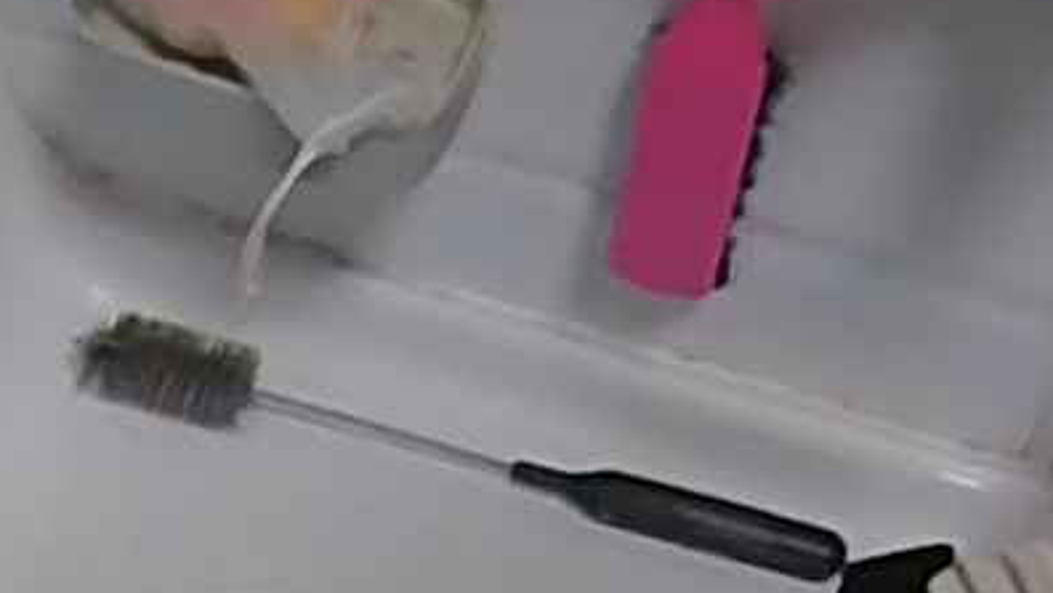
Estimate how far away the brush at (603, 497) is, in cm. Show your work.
Edges: (77, 341), (847, 566)
Real size across the view: about 29.8 cm
Size in pixels = sqrt((847 - 77)^2 + (566 - 341)^2) = 802 px
Focal length: about 1990 px
Depth = focal length * real size / size in pixels = 1990 * 29.8 / 802 = 73.9 cm
